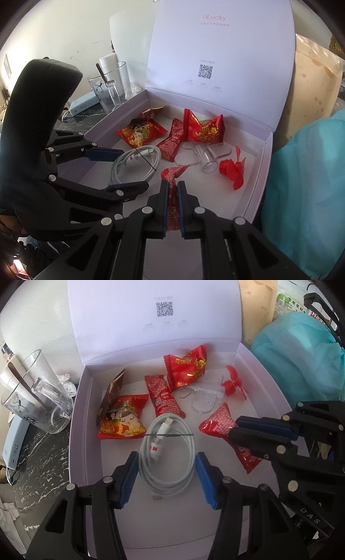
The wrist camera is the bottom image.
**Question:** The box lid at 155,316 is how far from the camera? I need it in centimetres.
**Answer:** 11.8 centimeters.

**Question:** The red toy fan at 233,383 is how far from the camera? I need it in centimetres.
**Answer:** 16.0 centimeters.

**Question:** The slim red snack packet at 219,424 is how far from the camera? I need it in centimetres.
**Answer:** 11.2 centimeters.

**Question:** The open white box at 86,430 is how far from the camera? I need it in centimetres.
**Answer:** 11.9 centimeters.

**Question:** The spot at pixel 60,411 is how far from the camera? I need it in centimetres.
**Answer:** 13.7 centimeters.

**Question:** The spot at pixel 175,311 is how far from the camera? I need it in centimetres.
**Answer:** 11.8 centimeters.

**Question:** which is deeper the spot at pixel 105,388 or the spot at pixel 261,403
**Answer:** The spot at pixel 105,388.

